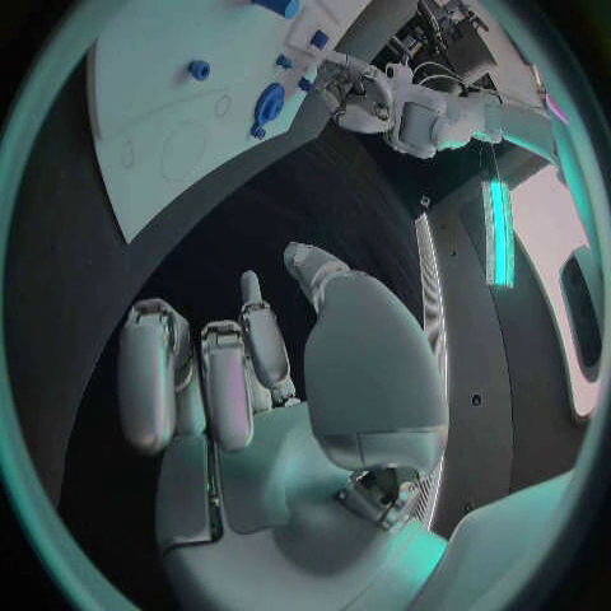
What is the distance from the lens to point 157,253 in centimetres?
20.3

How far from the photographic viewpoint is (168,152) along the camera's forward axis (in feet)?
0.367

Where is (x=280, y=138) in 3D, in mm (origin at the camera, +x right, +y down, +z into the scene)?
(-53, -344, 356)

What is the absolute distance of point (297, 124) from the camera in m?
0.366

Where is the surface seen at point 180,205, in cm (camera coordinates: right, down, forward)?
(-17.8, -11.9, 19.8)

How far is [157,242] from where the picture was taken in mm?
190

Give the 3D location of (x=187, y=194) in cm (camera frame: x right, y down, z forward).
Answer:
(-16.8, -13.3, 20.0)

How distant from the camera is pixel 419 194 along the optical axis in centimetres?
249.0

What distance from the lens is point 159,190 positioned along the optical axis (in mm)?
133

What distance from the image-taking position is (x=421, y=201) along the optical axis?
8.351 feet

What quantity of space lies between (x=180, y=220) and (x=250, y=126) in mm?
163

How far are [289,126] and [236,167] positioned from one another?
6.70 inches

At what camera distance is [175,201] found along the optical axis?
18.2 centimetres

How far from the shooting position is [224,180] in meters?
0.273
